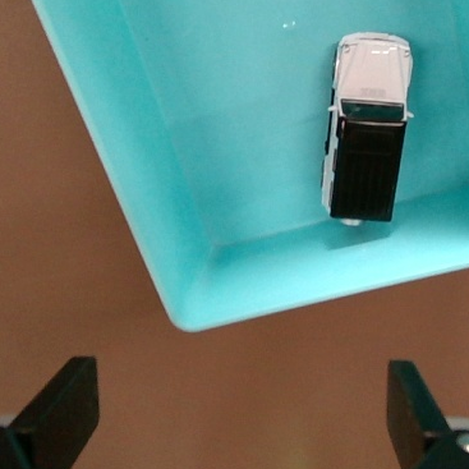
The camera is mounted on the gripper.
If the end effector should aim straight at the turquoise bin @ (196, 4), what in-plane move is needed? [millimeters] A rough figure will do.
left by 46 mm, up by 168 mm
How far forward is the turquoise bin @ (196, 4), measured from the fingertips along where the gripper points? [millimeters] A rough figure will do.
approximately 200 mm
